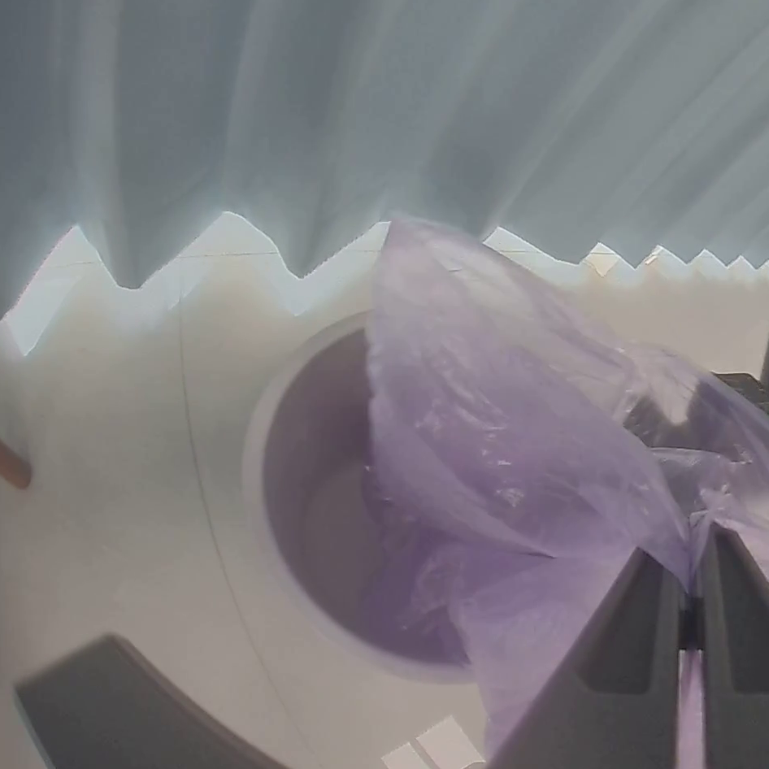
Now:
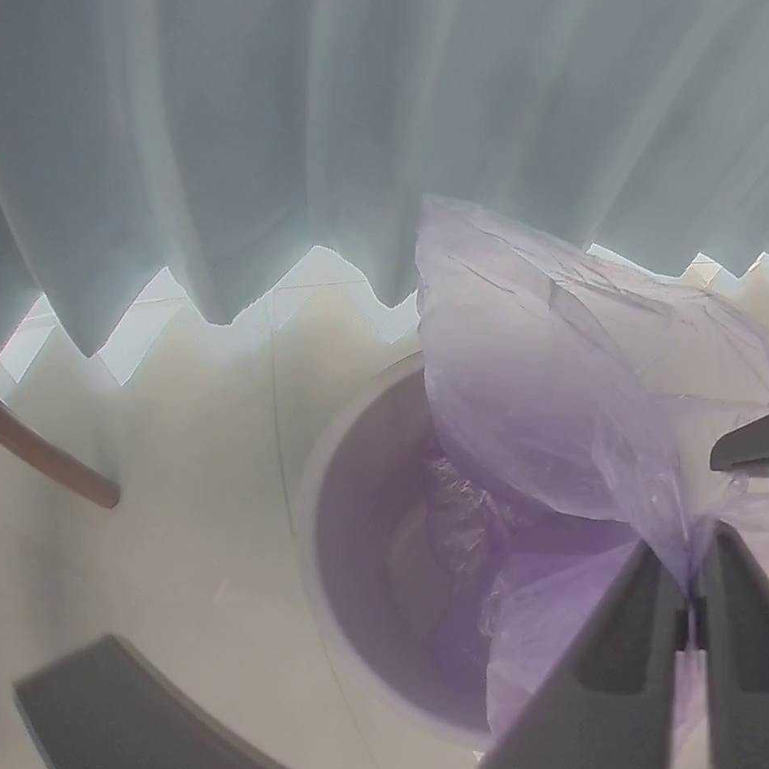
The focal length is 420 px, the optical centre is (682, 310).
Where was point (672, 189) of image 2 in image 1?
[578, 181]
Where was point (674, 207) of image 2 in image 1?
[578, 198]
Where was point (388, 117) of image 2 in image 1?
[323, 92]
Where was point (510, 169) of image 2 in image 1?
[426, 151]
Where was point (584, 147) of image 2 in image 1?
[501, 136]
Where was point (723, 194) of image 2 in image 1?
[625, 189]
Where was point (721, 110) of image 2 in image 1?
[630, 111]
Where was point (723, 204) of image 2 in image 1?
[625, 198]
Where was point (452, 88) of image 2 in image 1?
[387, 70]
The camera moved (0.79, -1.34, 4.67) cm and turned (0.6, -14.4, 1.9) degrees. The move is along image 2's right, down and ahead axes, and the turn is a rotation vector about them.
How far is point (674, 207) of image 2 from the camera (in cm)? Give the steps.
Same point in image 1: (578, 198)
Lens distortion: small
With the camera's turn undone = (578, 198) rotated by (-0.6, 14.4, -1.9) degrees = (682, 208)
Shift in x = 682 - 674 = 8 px, too small to triangulate
Depth by eye ≈ 61.4 cm
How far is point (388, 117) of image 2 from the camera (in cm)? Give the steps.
Same point in image 1: (323, 92)
Lens distortion: too large to triangulate
Depth by eye ≈ 28.0 cm
